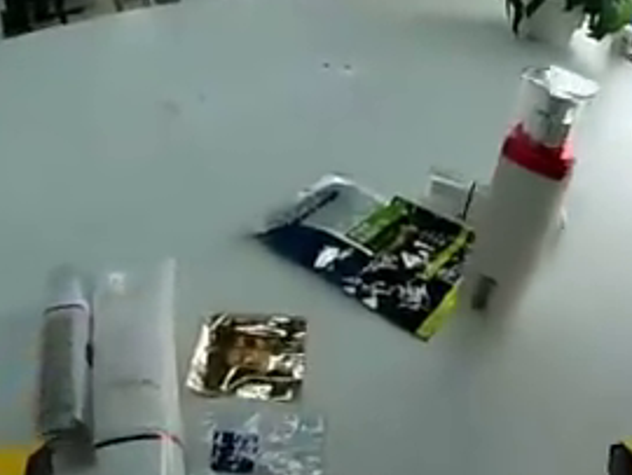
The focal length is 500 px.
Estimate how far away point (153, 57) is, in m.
0.70
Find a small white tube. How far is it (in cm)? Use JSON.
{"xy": [134, 380], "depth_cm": 22.2}
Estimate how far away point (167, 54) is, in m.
0.70
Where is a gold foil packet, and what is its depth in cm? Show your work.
Position in the image: (249, 356)
Opposite edges: (196, 353), (304, 359)
Apparent size = √((304 − 196)² + (359 − 353)²) = 108 px
Physical size ≈ 6.3 cm
Distance from the camera = focal length × physical size ÷ apparent size = 500 × 6.3 ÷ 108 = 29.2 cm
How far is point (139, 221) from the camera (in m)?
0.37
